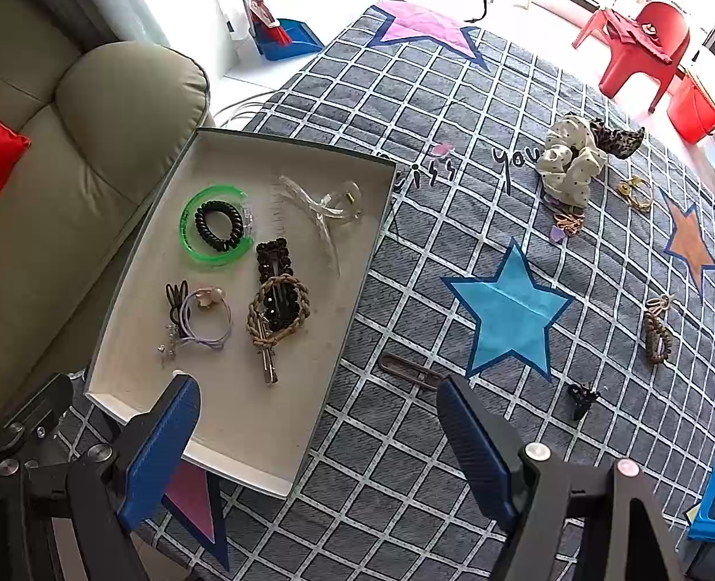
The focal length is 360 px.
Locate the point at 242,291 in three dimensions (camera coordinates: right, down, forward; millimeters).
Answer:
(-102, 1, 303)

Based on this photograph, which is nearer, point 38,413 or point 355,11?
point 38,413

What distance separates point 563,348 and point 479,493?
269 mm

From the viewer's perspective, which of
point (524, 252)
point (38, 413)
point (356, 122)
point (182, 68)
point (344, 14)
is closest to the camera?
point (38, 413)

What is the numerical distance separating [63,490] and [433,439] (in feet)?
0.890

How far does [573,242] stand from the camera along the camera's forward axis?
32.3 centimetres

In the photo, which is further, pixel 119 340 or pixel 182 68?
pixel 182 68

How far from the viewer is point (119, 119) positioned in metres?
0.433

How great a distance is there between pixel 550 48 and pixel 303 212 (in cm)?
164.2

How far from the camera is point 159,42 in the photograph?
65.0cm

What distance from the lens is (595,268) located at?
314mm

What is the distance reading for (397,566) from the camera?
24.5 cm

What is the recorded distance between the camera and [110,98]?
442 millimetres

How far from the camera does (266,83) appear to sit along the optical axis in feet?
3.532

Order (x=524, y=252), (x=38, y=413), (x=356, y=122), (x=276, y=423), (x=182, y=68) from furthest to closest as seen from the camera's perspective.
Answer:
(x=182, y=68)
(x=356, y=122)
(x=524, y=252)
(x=276, y=423)
(x=38, y=413)

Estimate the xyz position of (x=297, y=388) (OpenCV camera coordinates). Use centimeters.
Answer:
(-4.8, 8.1, 28.3)

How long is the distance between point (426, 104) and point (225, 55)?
1115 mm

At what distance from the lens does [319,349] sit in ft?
0.956

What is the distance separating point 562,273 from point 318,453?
0.931ft

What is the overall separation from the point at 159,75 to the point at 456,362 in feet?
1.968

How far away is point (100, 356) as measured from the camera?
26.2cm

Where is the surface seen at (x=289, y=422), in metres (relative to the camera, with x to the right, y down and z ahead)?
(-0.054, 0.110, 0.276)
